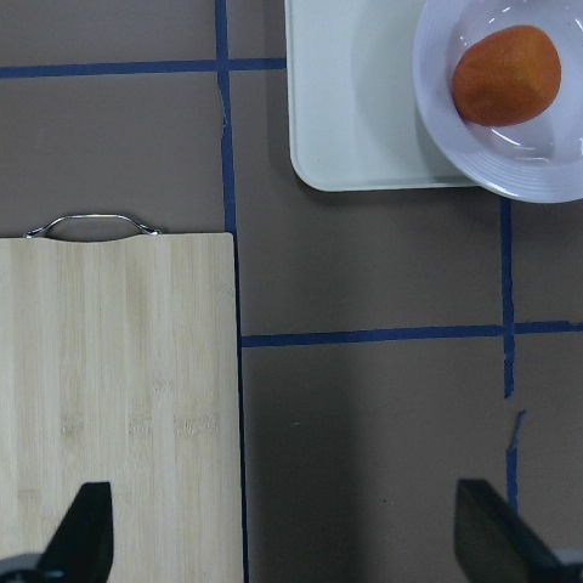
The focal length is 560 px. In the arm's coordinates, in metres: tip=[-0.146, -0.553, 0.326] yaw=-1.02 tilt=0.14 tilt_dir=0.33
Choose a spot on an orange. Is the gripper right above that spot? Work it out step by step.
Orange: pixel (508, 73)
Going straight down, the gripper lands at: (242, 369)
Offset right in the image ≈ 0.198 m
Offset up in the image ≈ 0.222 m
Image right, in the arm's axes = (cos(yaw), sin(yaw)) = (cos(-1.02), sin(-1.02)) = (0.523, -0.852)
Image up, in the arm's axes = (-sin(yaw), cos(yaw)) = (0.852, 0.523)
Move = offset right · image right + offset up · image up = 0.198 · (0.523, -0.852) + 0.222 · (0.852, 0.523) = (0.293, -0.053) m
New position = tip + move = (-0.146, -0.553) + (0.293, -0.053) = (0.147, -0.606) m
Distance to move = √(0.293² + (-0.053)²) = 0.298 m
Lined up (within 0.02 m)? 0.298 ≥ 0.02, so no
